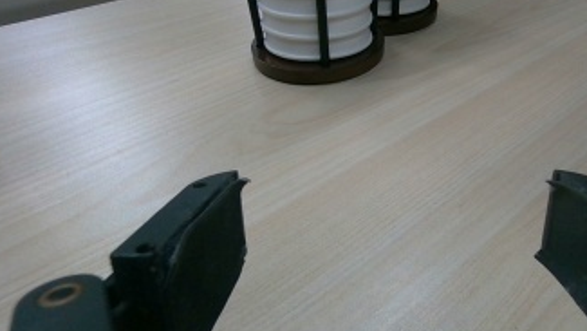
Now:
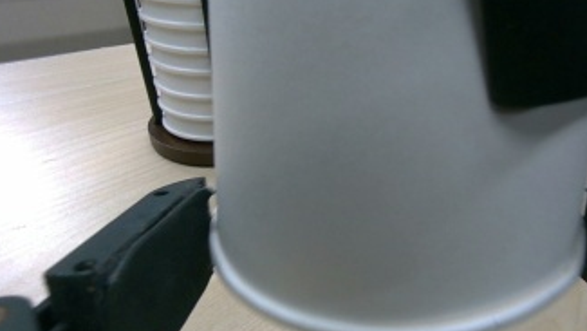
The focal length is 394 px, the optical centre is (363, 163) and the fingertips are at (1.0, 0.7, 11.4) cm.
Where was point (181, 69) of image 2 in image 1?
out of view
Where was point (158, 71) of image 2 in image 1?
out of view
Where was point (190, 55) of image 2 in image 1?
out of view
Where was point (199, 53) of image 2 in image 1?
out of view
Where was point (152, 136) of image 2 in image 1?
[256, 58]
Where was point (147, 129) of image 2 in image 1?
[250, 51]
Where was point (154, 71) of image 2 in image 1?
out of view
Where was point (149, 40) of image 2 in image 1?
out of view
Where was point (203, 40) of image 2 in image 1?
out of view
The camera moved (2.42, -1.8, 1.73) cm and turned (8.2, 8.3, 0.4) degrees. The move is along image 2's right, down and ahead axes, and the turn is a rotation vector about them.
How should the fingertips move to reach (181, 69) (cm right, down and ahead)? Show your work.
In image 1: out of view, so can't triangulate
Estimated depth: about 24.1 cm
Right of the camera = (x - centre x) * depth / focal length = (181 - 363) * 24.1 / 394 = -11.1 cm
Down from the camera = (y - centre y) * depth / focal length = (69 - 163) * 24.1 / 394 = -5.7 cm
Offset = (right, down, depth) - fingertips = (-11.1, -5.7, 24.1) - (1.0, 0.7, 11.4) = (-12.1, -6.4, 12.7) cm
Between the fingers? no
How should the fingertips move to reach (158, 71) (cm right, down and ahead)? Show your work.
In image 1: out of view, so can't triangulate
Estimated depth: about 25.5 cm
Right of the camera = (x - centre x) * depth / focal length = (158 - 363) * 25.5 / 394 = -13.3 cm
Down from the camera = (y - centre y) * depth / focal length = (71 - 163) * 25.5 / 394 = -6.0 cm
Offset = (right, down, depth) - fingertips = (-13.3, -6.0, 25.5) - (1.0, 0.7, 11.4) = (-14.3, -6.7, 14.1) cm
Between the fingers? no
